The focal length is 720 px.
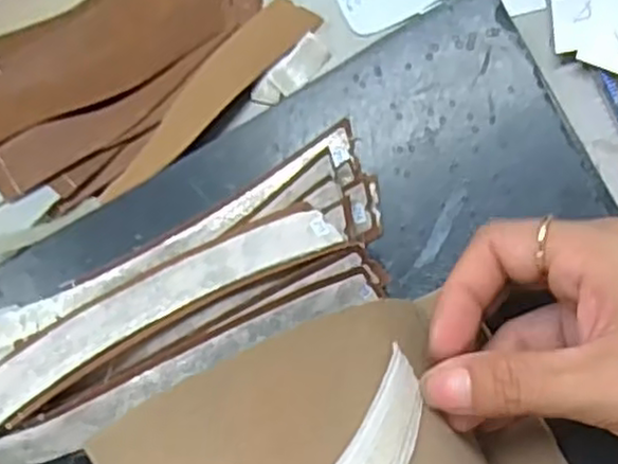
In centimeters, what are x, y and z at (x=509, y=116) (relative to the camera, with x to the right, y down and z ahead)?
(8.2, -4.6, 29.3)

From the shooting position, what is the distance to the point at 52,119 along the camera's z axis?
15.24 inches

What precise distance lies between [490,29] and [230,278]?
5.68 inches

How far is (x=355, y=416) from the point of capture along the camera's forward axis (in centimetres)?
19.4

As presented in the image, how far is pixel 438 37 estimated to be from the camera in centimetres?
30.7

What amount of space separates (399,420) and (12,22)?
0.32 meters

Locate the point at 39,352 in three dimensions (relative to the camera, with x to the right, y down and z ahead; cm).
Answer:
(-9.9, 4.7, 28.3)

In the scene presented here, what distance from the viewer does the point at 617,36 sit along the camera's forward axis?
318 millimetres

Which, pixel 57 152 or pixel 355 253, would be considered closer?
pixel 355 253

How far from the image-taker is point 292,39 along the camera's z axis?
369 millimetres

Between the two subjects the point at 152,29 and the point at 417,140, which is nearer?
the point at 417,140

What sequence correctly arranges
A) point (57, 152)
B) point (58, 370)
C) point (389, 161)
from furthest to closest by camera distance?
point (57, 152)
point (389, 161)
point (58, 370)

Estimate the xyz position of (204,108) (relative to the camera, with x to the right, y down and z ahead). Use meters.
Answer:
(-0.048, -0.057, 0.374)

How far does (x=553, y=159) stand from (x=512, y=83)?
0.04 m

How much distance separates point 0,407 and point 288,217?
13.0 centimetres

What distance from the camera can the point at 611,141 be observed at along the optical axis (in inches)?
12.82

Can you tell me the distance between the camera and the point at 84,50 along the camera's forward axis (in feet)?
1.30

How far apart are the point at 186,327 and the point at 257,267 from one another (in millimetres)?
36

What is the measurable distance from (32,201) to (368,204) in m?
0.17

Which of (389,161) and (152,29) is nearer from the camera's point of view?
(389,161)

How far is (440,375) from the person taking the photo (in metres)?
0.22

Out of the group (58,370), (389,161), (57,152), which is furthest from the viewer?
(57,152)

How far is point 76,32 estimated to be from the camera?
1.319 ft
